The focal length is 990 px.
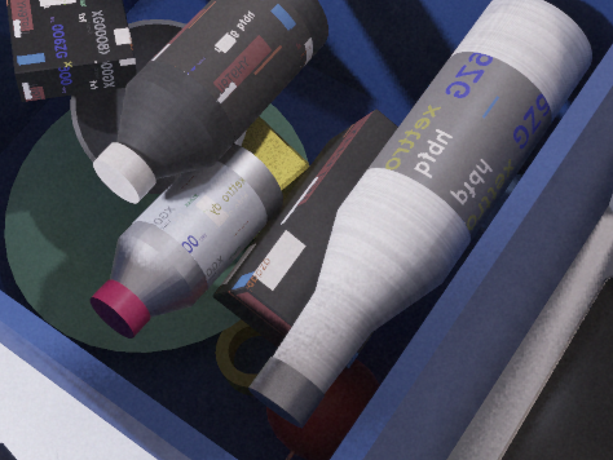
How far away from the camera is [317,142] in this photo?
69.9 centimetres

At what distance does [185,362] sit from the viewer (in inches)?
25.12

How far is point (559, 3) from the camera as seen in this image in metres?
0.501

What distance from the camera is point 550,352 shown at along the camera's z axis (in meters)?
0.615

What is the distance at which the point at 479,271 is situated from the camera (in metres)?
0.408

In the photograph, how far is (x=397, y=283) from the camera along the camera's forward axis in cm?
44.3

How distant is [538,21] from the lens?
475mm

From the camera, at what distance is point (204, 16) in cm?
51.2

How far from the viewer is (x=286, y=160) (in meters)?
0.624
